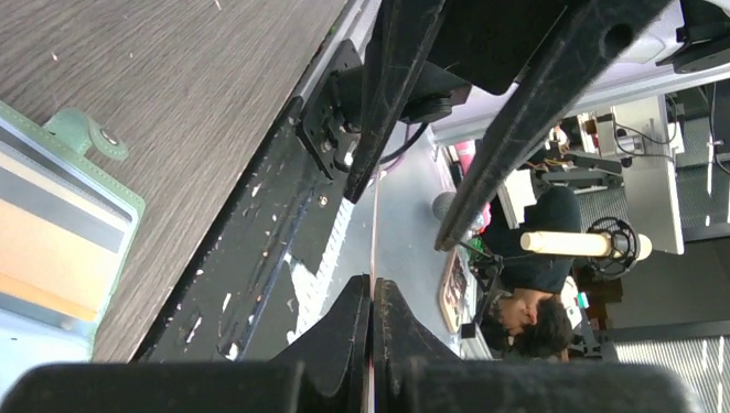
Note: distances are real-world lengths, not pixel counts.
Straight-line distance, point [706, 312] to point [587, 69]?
4921 mm
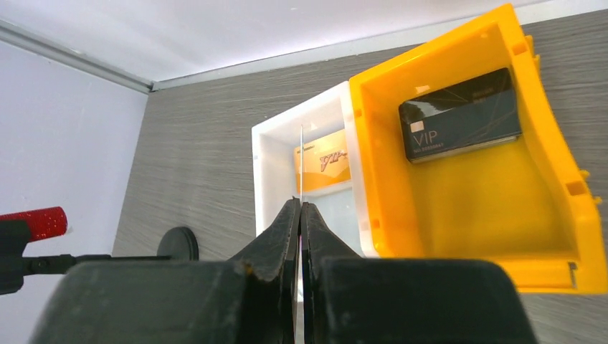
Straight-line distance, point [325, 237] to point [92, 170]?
776 mm
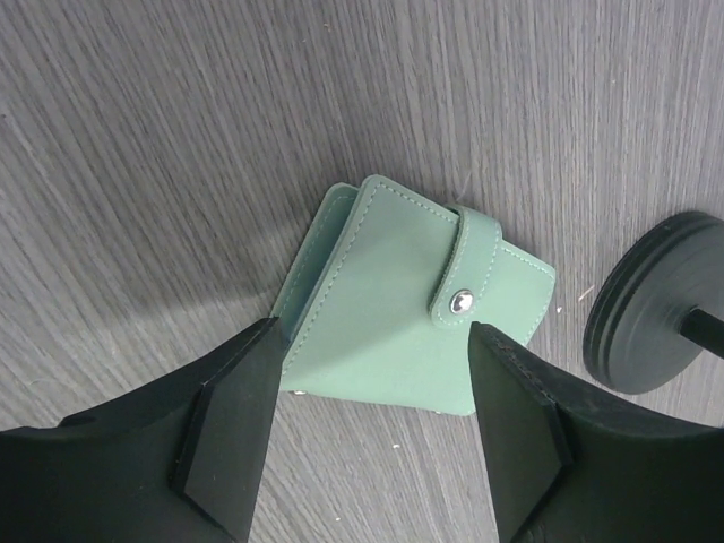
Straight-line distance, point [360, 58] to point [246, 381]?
98 mm
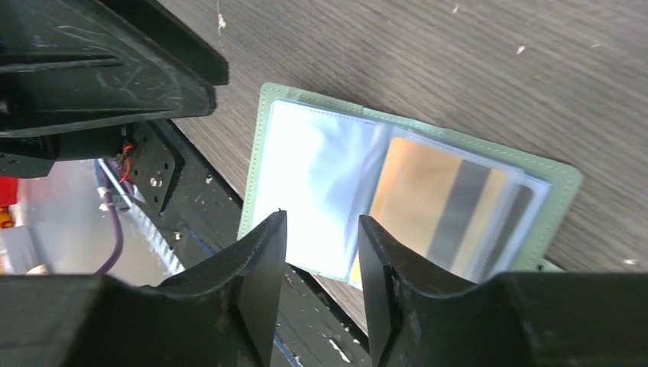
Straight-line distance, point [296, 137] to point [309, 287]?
113 mm
